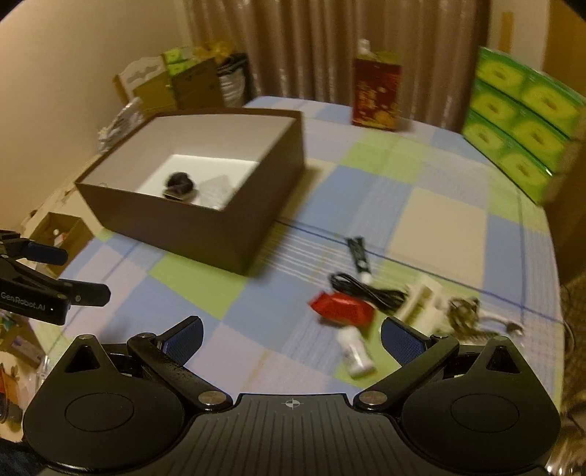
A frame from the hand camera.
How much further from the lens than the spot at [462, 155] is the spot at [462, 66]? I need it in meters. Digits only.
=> 0.433
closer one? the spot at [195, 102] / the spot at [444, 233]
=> spot at [444, 233]
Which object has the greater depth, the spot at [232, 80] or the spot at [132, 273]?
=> spot at [232, 80]
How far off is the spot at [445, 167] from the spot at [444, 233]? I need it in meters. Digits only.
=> 0.189
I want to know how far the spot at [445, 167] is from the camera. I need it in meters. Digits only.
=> 0.469
